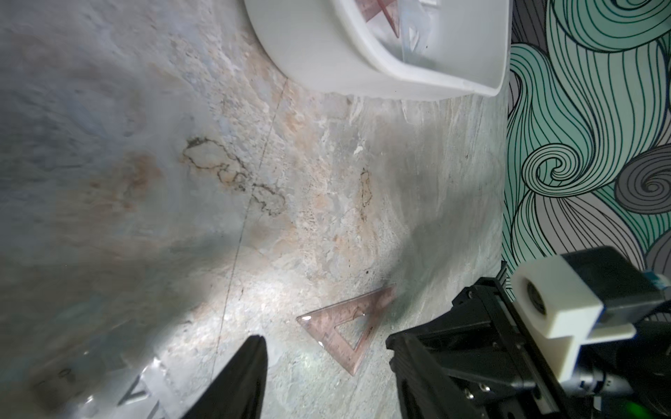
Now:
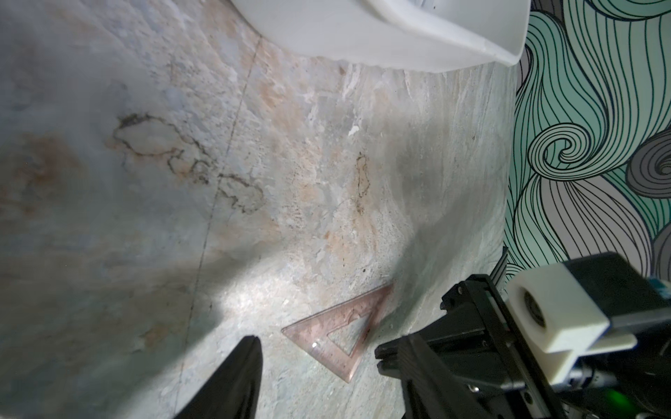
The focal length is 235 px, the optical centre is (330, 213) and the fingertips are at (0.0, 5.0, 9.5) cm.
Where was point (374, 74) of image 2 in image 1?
[375, 103]
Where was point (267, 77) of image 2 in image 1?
[290, 108]
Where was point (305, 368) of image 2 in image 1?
[315, 355]
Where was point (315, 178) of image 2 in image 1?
[326, 189]
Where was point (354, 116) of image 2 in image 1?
[359, 138]
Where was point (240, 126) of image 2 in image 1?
[269, 147]
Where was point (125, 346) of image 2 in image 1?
[180, 317]
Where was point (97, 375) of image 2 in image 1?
[160, 337]
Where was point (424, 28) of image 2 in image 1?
[411, 78]
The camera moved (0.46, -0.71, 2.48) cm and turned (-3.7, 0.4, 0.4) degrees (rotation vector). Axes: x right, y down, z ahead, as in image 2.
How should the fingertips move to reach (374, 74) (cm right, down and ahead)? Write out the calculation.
Match in image 1: (375, 103)
Lens distortion: small
Corrected for the turn = (375, 103) rotated by (3.7, -0.4, -0.4) degrees = (374, 84)
Shift in y = 84 − 74 = 10 px
Pixels from centre = 84 − 213 = -129 px
Depth = (focal length × move down − pixels from centre × move ahead) ÷ shift = (235 × (-0.71) − (-129) × 2.48) ÷ 10 = (-166.85 − (-319.92)) ÷ 10 = 153.07 ÷ 10 = 15.3 cm
Right of the camera ≈ 2.8 cm
Down from the camera ≈ -8.5 cm
From the fingertips = (right, down, depth) − fingertips = (2.8, -8.5, 15.3) − (0.0, 5.0, 9.5) = (2.8, -13.5, 5.8) cm
If I closed now, would that point be between the fingertips? no
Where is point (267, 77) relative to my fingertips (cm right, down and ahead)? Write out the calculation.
Match in image 1: (290, 108)
Lens distortion: small
Corrected for the turn = (290, 108) rotated by (3.7, -0.4, -0.4) degrees = (286, 89)
Shift in x = 286 − 267 = 19 px
Pixels from centre = 286 − 330 = -44 px
Depth = (focal length × move right − pixels from centre × move ahead) ÷ shift = (235 × 0.46 − (-44) × 2.48) ÷ 19 = (108.1 − (-109.12)) ÷ 19 = 217.22 ÷ 19 = 11.4 cm
Right of the camera ≈ -3.1 cm
Down from the camera ≈ -6.2 cm
From the fingertips = (right, down, depth) − fingertips = (-3.1, -6.2, 11.4) − (0.0, 5.0, 9.5) = (-3.1, -11.2, 1.9) cm
If I closed now, would that point be between the fingertips? no
